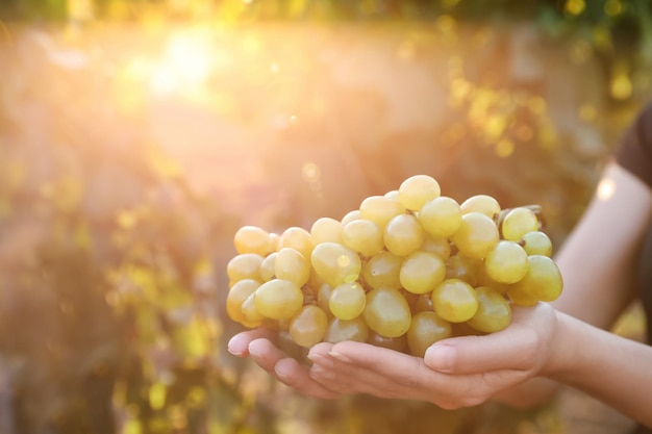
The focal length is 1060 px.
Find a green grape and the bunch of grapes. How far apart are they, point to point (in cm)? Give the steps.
Green grape: pixel (541, 279), depth ≈ 57.8 cm
Bunch of grapes: pixel (395, 272), depth ≈ 58.2 cm
Gap in the image plane ≈ 7.9 cm
Depth gap = 58.2 - 57.8 = 0.4 cm
Distance = √(gap in the image plane² + depth gap²) = √(7.9² + 0.4²) = 7.9 cm
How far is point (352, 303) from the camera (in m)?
0.568
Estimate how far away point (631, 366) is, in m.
0.655
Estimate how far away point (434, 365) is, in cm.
54.6
